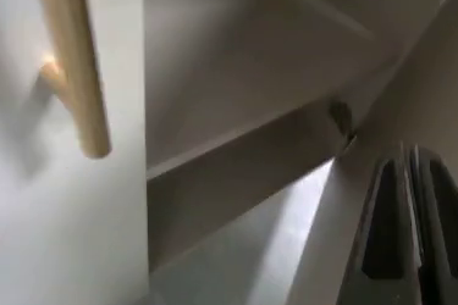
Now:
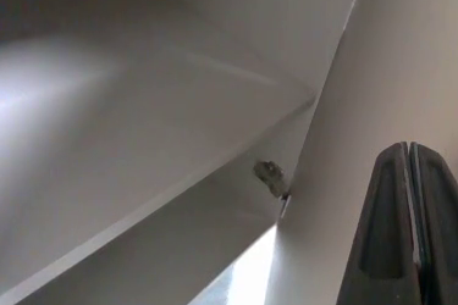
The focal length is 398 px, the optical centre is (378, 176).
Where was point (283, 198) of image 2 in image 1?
[349, 137]
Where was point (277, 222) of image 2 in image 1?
[336, 157]
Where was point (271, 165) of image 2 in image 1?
[344, 106]
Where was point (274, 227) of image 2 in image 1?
[332, 160]
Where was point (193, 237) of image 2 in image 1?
[266, 155]
